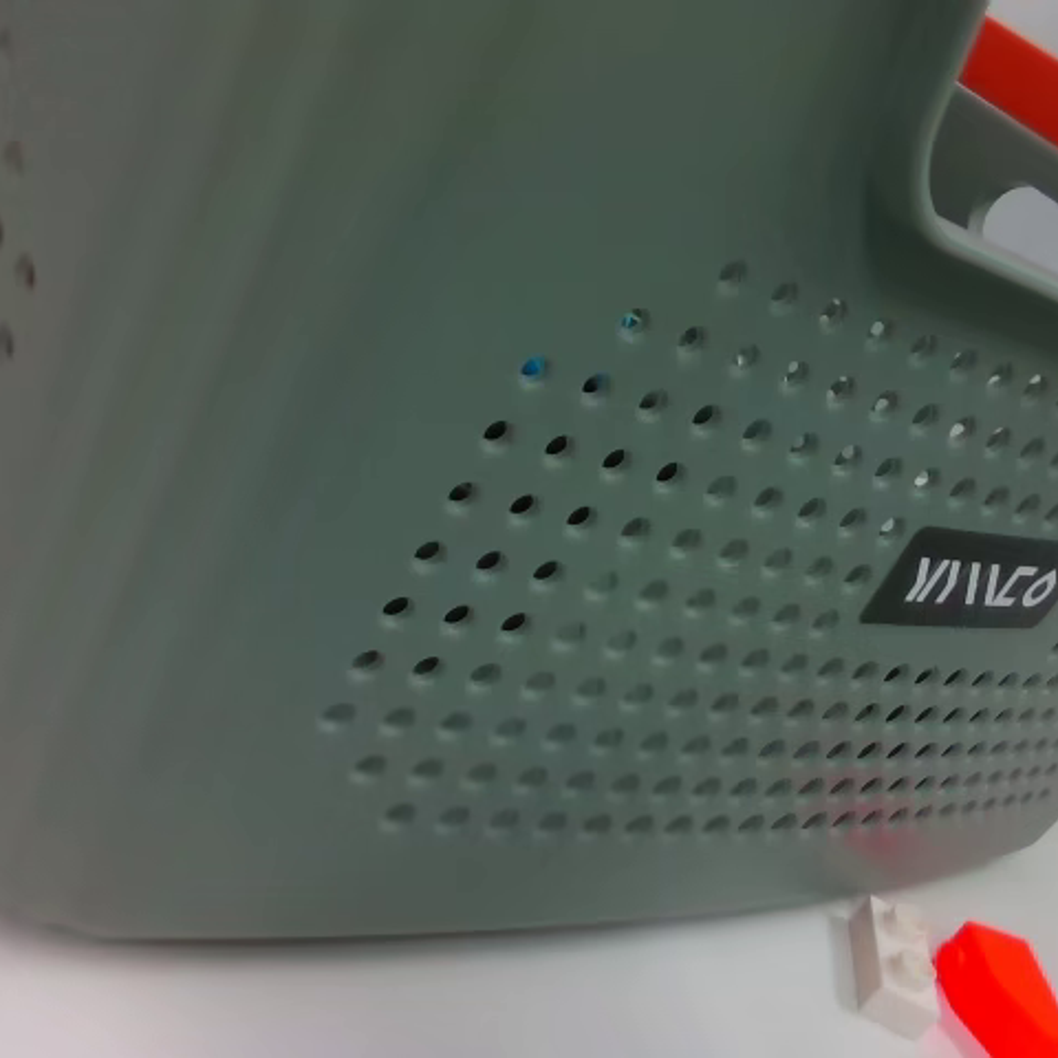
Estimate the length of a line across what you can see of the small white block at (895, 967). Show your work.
True size ≈ 1.8 cm
Endpoints: (854, 971), (931, 965)
Size in the image = √((931 − 854)² + (971 − 965)²) = 77 px
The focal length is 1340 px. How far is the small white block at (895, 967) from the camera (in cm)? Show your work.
Distance from the camera = focal length × true size ÷ size in the image = 1340 × 1.8 ÷ 77 = 31.3 cm
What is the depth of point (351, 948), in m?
0.243
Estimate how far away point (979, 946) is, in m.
0.325
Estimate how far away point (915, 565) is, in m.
0.235
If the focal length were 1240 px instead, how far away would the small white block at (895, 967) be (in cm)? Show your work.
Distance from the camera = focal length × true size ÷ size in the image = 1240 × 1.8 ÷ 77 = 29.0 cm
